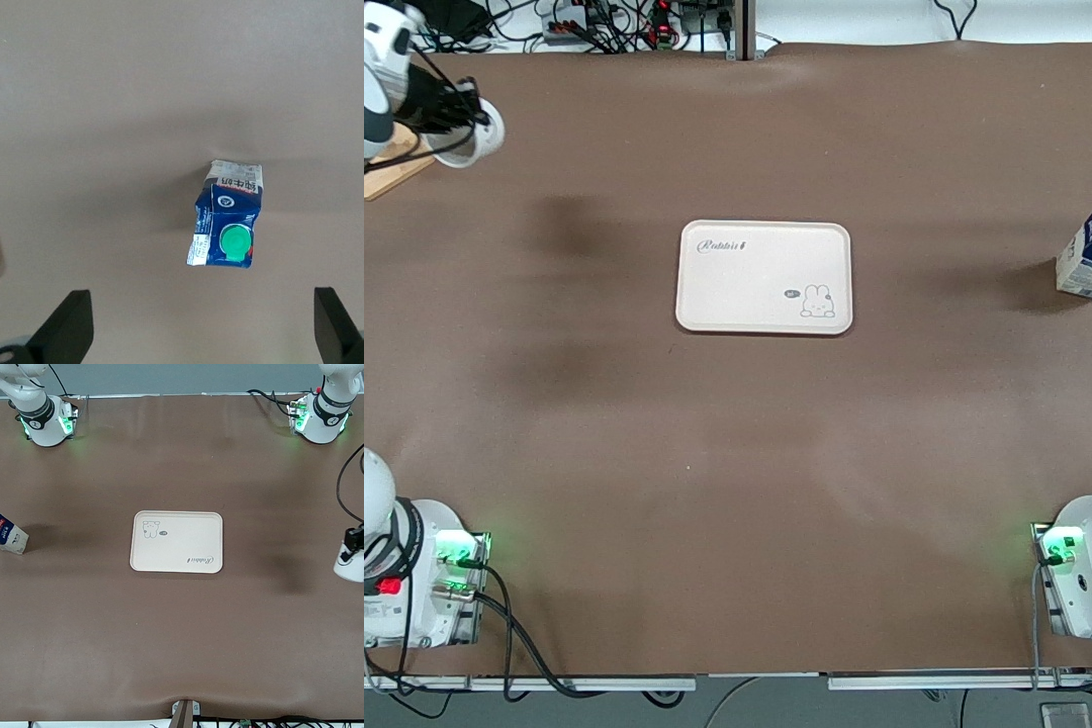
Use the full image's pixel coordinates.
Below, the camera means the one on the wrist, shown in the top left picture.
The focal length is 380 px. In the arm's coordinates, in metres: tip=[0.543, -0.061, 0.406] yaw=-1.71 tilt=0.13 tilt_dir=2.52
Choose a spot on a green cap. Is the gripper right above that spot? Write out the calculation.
Green cap: at (233, 241)
Where the gripper would land: (234, 134)
Gap right in the image ≈ 0.005 m
Gap up in the image ≈ -0.074 m
Image right, in the arm's axes = (cos(yaw), sin(yaw)) = (cos(-1.71), sin(-1.71)) = (-0.139, -0.990)
Image up, in the arm's axes = (-sin(yaw), cos(yaw)) = (0.990, -0.139)
Move = gap right × image right + gap up × image up = 0.005 × (-0.139, -0.990) + (-0.074) × (0.990, -0.139) = (-0.074, 0.005) m
Target = tip + move = (0.543, -0.061) + (-0.074, 0.005) = (0.469, -0.056) m
Length of the move = √((-0.074)² + 0.005²) = 0.074 m
Lined up (within 0.02 m)? 0.074 ≥ 0.02, so no
